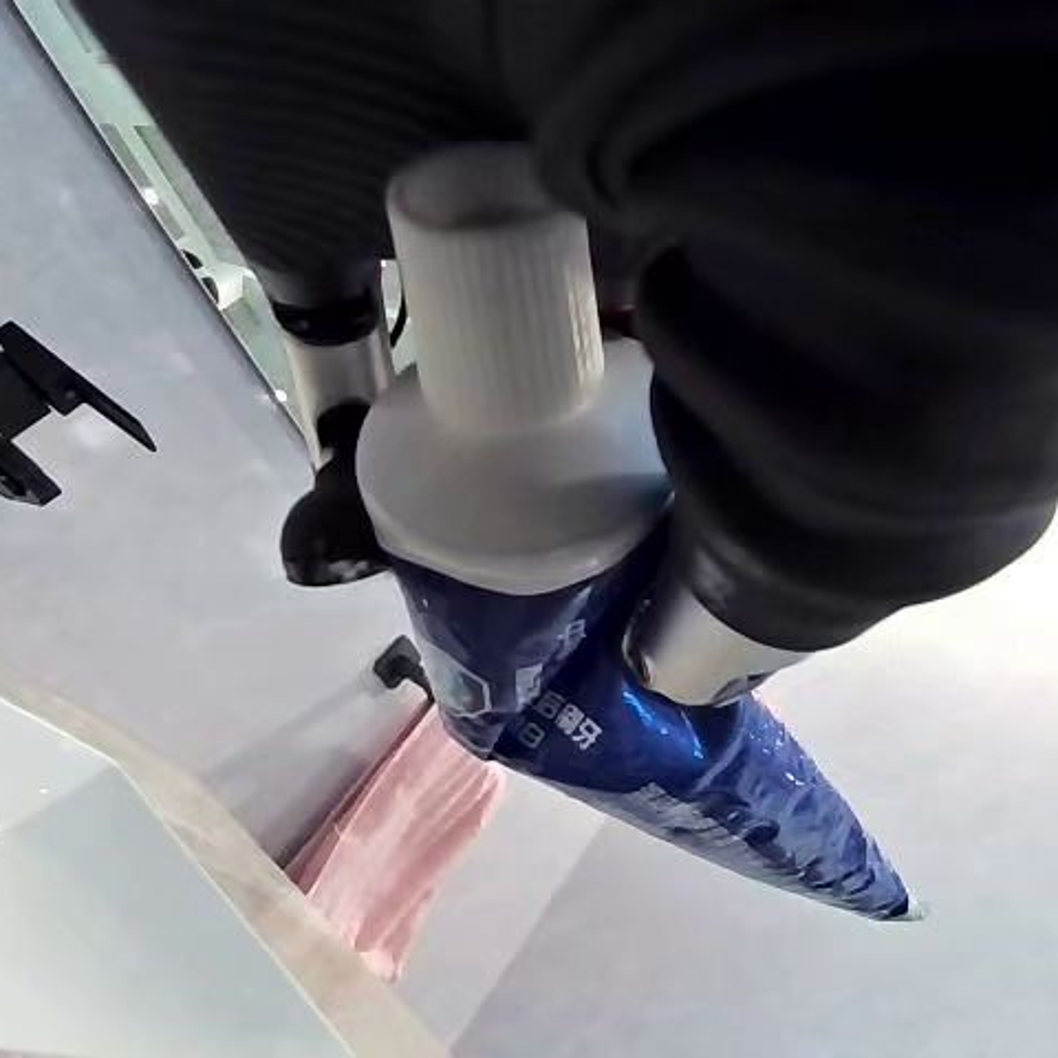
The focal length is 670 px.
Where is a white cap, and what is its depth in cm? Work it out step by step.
Pixel: (494, 258)
Endpoints: (472, 143), (525, 427)
Apparent span = √((525 − 472)² + (427 − 143)²) = 289 px
True span ≈ 3.1 cm
Distance from the camera = focal length × true span ÷ apparent span = 670 × 3.1 ÷ 289 = 7.2 cm
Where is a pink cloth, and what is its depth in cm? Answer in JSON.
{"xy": [371, 869], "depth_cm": 81.0}
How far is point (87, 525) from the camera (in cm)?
49.3
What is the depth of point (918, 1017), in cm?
94.6
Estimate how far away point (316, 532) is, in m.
0.101
